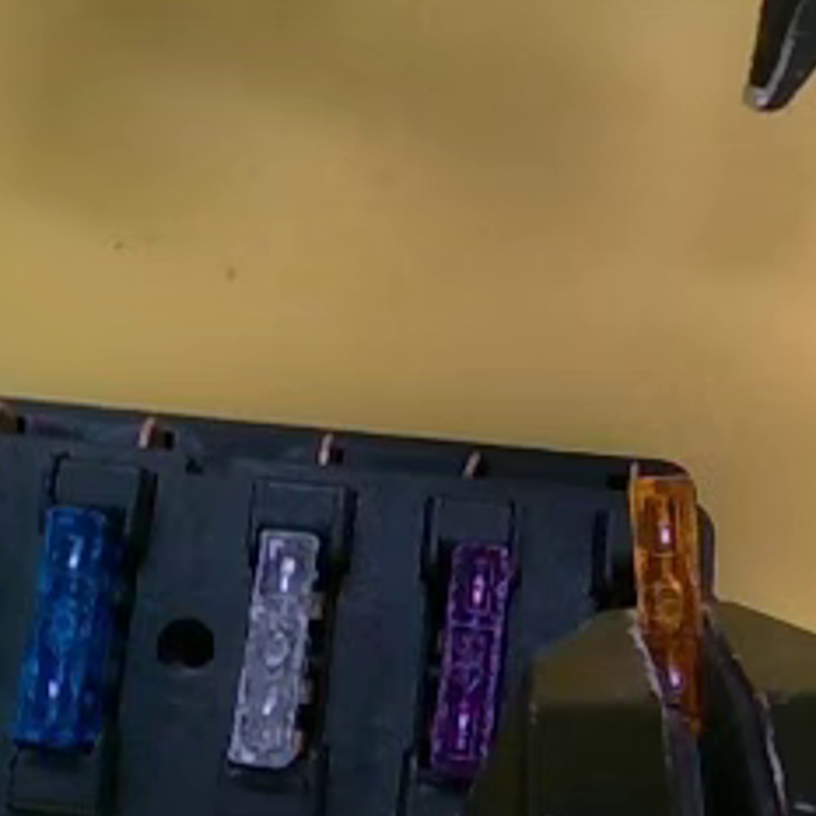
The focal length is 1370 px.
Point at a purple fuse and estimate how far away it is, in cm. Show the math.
Position in the image: (474, 674)
Endpoints: (455, 779), (483, 546)
Size in pixels = sqrt((483 - 455)^2 + (779 - 546)^2) = 235 px
Real size ≈ 1.9 cm
Distance = focal length * real size / size in pixels = 1370 * 1.9 / 235 = 11.1 cm
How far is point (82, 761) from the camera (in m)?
0.103
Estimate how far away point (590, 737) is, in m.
0.076
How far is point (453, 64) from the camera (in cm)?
15.0
